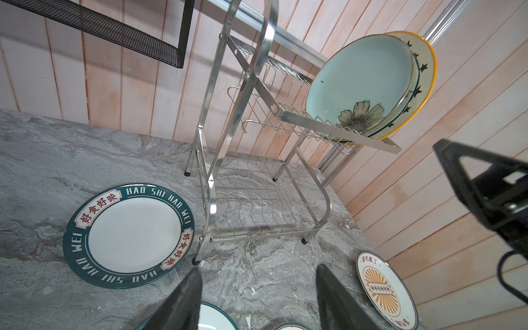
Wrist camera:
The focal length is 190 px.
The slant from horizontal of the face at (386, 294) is 3 degrees.
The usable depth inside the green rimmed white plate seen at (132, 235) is 1.8 cm.
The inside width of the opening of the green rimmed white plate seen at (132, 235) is 18.1 cm.
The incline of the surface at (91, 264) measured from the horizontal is 33 degrees.
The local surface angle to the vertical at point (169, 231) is 80 degrees.
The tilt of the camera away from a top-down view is 57 degrees.
